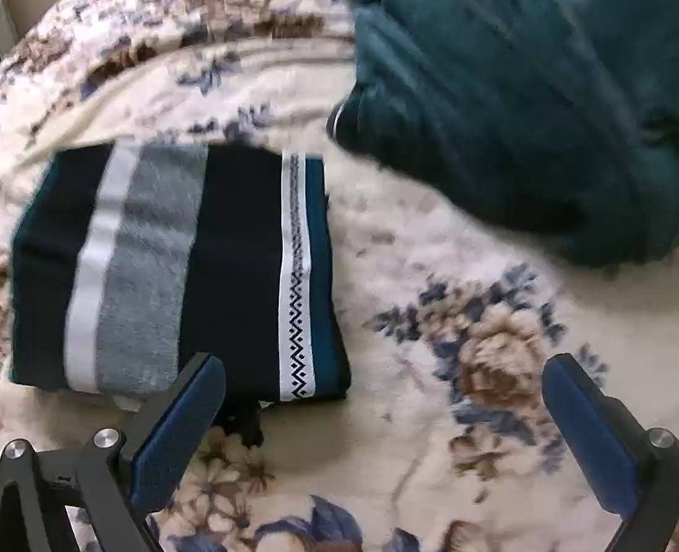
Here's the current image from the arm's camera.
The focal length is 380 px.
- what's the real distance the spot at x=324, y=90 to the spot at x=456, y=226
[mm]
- 236 mm
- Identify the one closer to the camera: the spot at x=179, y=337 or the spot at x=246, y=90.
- The spot at x=179, y=337
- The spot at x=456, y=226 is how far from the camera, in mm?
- 348 mm
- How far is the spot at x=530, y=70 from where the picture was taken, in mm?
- 311 mm
